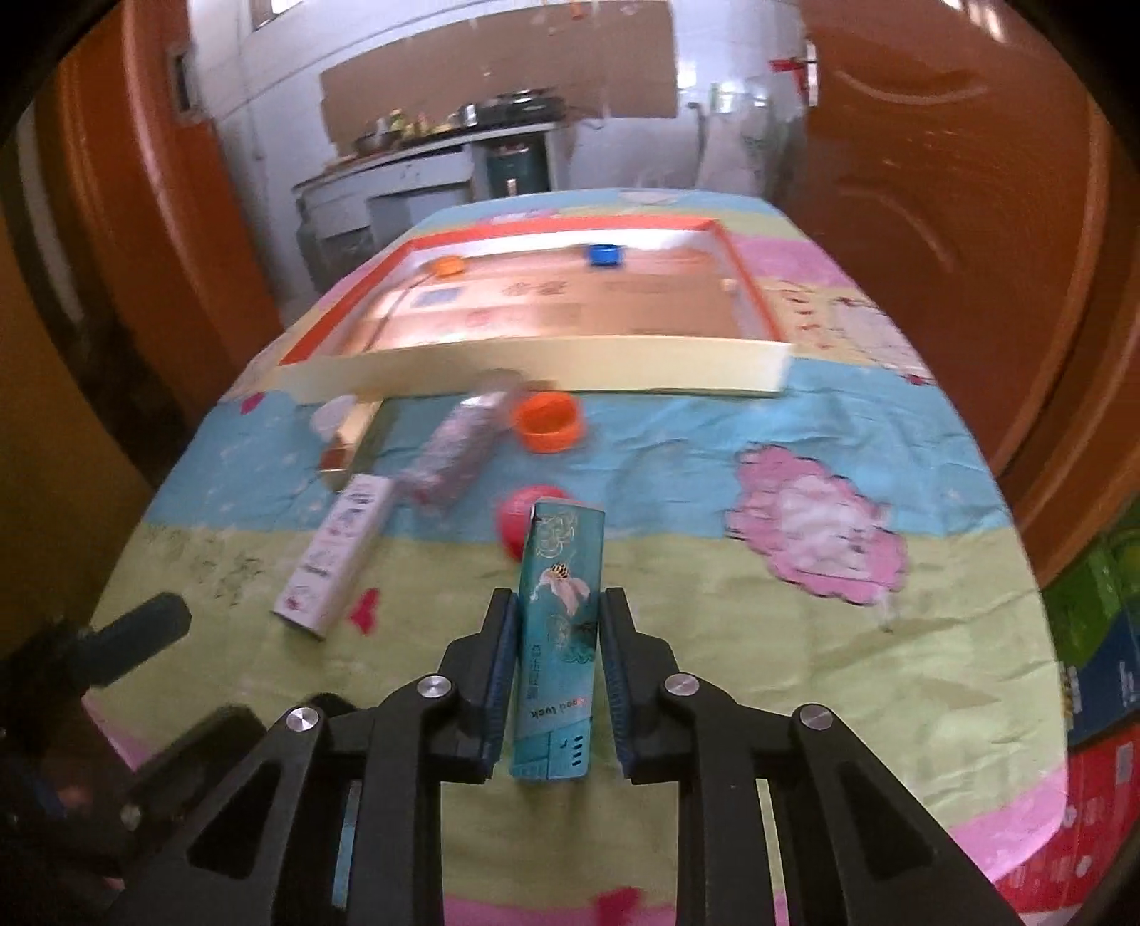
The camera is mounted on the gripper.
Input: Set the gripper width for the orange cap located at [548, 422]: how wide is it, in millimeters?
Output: 30 millimeters wide.
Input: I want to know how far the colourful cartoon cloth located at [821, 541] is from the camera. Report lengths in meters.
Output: Depth: 0.150 meters.
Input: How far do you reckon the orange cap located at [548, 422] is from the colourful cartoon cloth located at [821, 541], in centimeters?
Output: Just about 12.8 centimeters.
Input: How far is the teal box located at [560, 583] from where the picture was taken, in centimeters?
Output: Approximately 11.7 centimeters.
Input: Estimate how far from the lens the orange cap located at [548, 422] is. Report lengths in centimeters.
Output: Roughly 19.8 centimeters.
